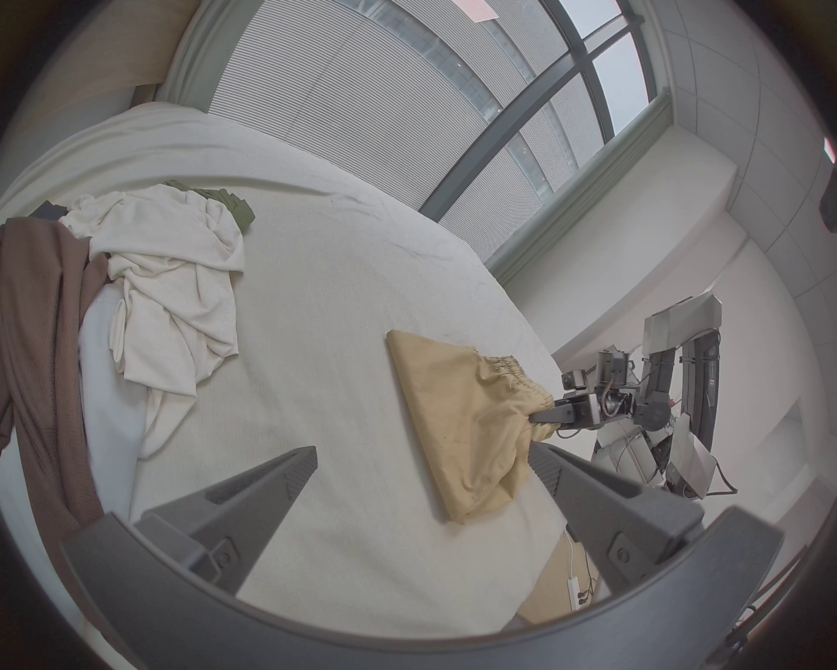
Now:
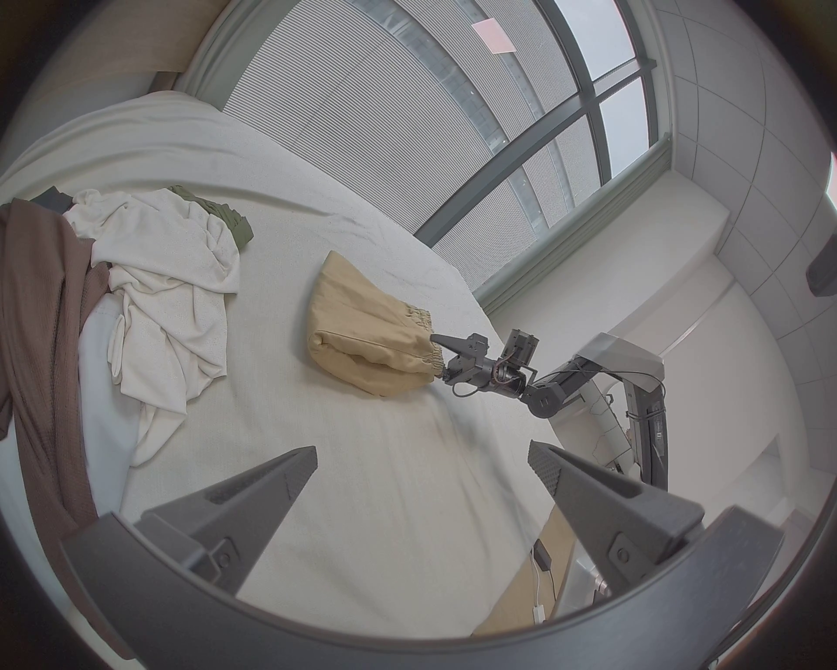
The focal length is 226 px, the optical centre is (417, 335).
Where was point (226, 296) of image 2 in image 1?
[232, 274]
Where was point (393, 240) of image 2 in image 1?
[398, 216]
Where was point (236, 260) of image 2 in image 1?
[239, 240]
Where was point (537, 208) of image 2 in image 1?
[540, 175]
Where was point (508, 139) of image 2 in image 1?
[501, 107]
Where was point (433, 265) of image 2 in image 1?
[442, 238]
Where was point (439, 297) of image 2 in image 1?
[451, 268]
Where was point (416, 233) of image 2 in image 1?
[420, 209]
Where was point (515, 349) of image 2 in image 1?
moved
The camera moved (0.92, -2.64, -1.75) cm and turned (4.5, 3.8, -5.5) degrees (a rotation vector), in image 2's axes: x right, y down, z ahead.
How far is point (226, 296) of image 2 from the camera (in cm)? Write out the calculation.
Match in image 1: (232, 274)
Lens distortion: too large to triangulate
Depth by eye ~ 22.5 cm
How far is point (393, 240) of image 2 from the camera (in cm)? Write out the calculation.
Match in image 1: (398, 216)
Lens distortion: too large to triangulate
Depth by eye ~ 90.0 cm
